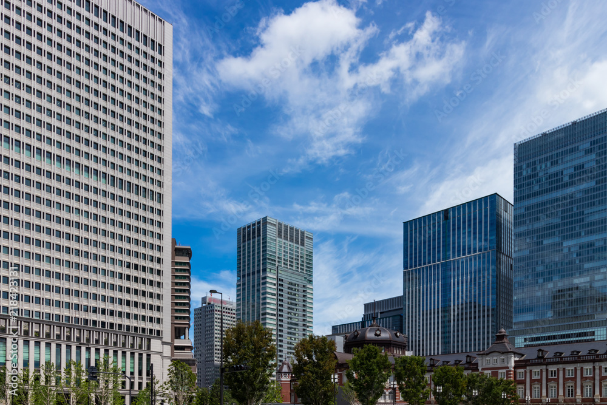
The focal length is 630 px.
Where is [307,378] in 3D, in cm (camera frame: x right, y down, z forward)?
(49, 2177, 7844)

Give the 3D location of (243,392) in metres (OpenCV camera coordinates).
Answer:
(-6.40, 20.35, 67.94)

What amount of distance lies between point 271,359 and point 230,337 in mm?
5579

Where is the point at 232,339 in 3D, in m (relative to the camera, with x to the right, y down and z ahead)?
(-7.68, 14.71, 68.31)

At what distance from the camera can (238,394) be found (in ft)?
224

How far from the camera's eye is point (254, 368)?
220ft

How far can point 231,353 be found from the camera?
224 feet

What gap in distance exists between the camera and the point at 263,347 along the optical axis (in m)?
68.4

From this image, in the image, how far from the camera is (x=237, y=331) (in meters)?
67.9

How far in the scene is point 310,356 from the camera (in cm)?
7956

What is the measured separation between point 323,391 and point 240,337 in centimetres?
1683

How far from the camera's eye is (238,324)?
6881 centimetres

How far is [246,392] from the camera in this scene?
67.7 m

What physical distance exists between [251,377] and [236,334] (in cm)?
471

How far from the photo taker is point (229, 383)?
6825 centimetres
